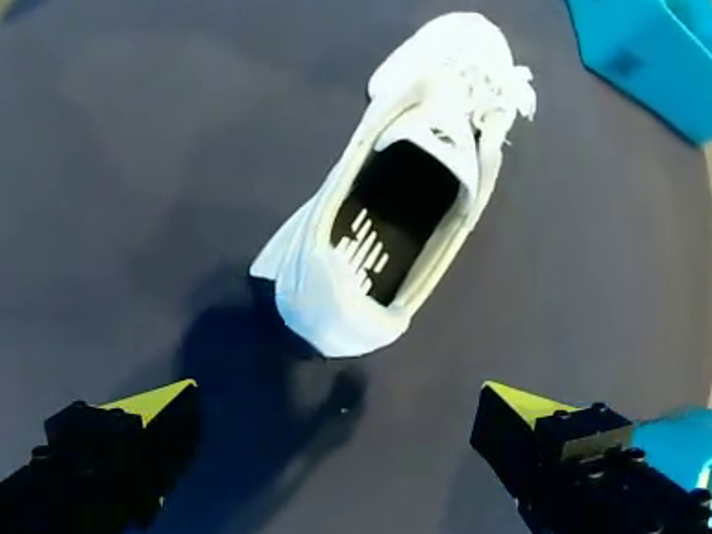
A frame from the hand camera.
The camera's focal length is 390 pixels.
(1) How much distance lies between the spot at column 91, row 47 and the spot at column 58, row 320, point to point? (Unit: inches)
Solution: Straight-line distance, the spot at column 91, row 47 to the spot at column 58, row 320: 8.8 inches.
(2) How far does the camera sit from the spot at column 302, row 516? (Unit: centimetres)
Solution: The camera sees the spot at column 302, row 516 at a depth of 23.8 centimetres.
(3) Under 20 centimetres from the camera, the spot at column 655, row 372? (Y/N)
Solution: N
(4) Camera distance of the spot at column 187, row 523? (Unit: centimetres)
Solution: Measured from the camera, the spot at column 187, row 523 is 21.6 centimetres away.
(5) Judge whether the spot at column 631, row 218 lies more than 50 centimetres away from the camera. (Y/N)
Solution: N
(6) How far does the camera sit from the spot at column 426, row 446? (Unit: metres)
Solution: The spot at column 426, row 446 lies at roughly 0.267 metres from the camera.
